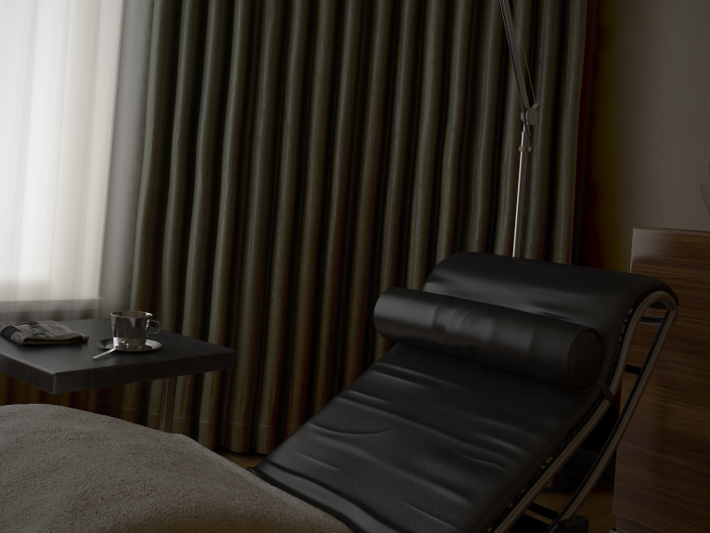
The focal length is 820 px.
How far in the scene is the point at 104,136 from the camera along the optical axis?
2.85m

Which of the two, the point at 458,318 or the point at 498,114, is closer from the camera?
the point at 458,318

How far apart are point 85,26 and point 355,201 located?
3.66 ft

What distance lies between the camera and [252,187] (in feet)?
9.22

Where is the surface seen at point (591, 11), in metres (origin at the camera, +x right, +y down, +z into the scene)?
(0.86, -0.92, 2.92)

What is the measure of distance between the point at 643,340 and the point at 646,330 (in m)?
0.03

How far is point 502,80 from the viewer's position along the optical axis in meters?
2.82

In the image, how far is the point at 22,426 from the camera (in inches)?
52.7

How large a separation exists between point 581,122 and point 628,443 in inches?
45.8

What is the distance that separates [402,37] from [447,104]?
0.92ft

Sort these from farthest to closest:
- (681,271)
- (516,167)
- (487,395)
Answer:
(516,167) → (681,271) → (487,395)

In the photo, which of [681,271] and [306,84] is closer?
[681,271]

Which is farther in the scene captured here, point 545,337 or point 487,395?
point 487,395

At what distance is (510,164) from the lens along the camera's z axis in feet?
9.03

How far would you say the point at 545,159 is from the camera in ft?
9.00

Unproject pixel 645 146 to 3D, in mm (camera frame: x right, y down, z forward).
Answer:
(988, -410, 2788)

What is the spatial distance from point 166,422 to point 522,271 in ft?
3.38

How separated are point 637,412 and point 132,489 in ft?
5.40

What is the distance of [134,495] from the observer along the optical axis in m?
1.10

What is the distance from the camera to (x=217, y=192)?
288 centimetres

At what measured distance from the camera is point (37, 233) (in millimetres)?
2731

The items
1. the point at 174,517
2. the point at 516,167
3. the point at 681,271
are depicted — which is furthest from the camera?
the point at 516,167

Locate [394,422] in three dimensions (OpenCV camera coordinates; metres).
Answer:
(0.09, 0.33, 1.81)
